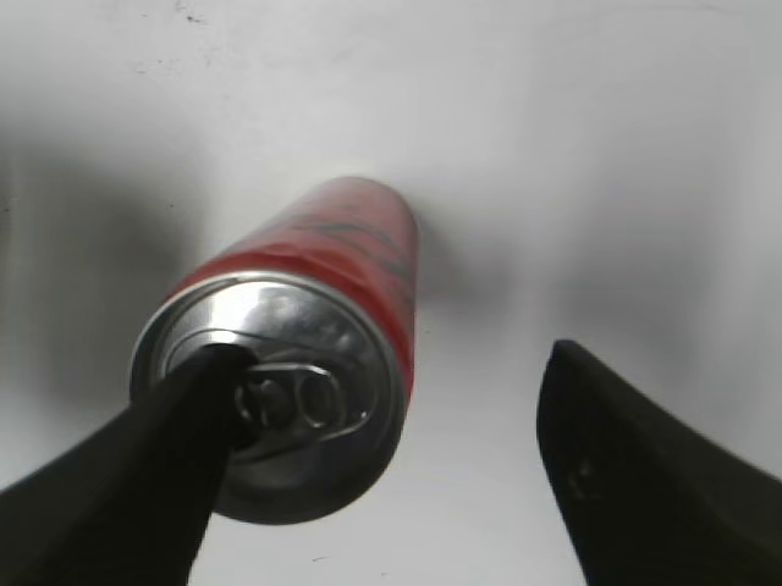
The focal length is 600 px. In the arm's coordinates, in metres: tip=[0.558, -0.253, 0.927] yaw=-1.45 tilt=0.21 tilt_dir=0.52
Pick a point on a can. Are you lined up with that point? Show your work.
Can: pixel (313, 293)
Spot straight below the gripper: (387, 396)
Error right in the picture ~ -0.015 m
Error up in the picture ~ 0.021 m
Picture right, in the arm's axes = (cos(yaw), sin(yaw)) = (cos(-1.45), sin(-1.45)) = (0.121, -0.993)
Picture up, in the arm's axes = (-sin(yaw), cos(yaw)) = (0.993, 0.121)
Move = error right * picture right + error up * picture up = -0.015 * (0.121, -0.993) + 0.021 * (0.993, 0.121) = (0.019, 0.017) m
Goal = tip + move = (0.558, -0.253) + (0.019, 0.017) = (0.577, -0.236) m
Distance to move = sqrt(0.019**2 + 0.017**2) = 0.025 m
Lined up (within 0.02 m)? 0.025 >= 0.02, so no
